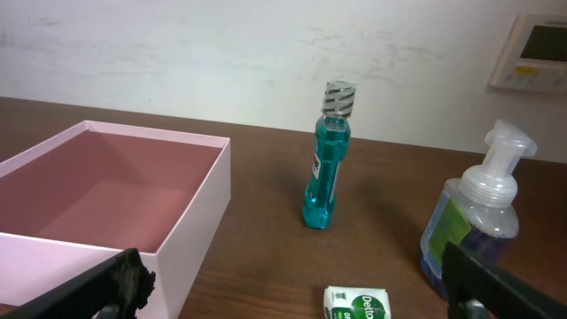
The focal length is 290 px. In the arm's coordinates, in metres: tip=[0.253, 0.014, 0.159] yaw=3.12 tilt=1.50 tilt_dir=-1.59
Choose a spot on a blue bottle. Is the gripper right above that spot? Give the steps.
Blue bottle: pixel (327, 159)
Spot straight below the gripper: below the image
Gap right in the image ≈ 0.055 m
Gap up in the image ≈ 0.209 m
Image right, in the arm's axes = (cos(yaw), sin(yaw)) = (cos(3.12), sin(3.12)) = (-1.000, 0.022)
Image up, in the arm's axes = (-sin(yaw), cos(yaw)) = (-0.022, -1.000)
Move = gap right × image right + gap up × image up = 0.055 × (-1.000, 0.022) + 0.209 × (-0.022, -1.000) = (-0.060, -0.208) m
Goal = tip + move = (0.253, 0.014) + (-0.060, -0.208) = (0.193, -0.194) m
Length of the move = √((-0.060)² + (-0.208)²) = 0.216 m
Lined up (within 0.02 m)? 0.216 ≥ 0.02, so no
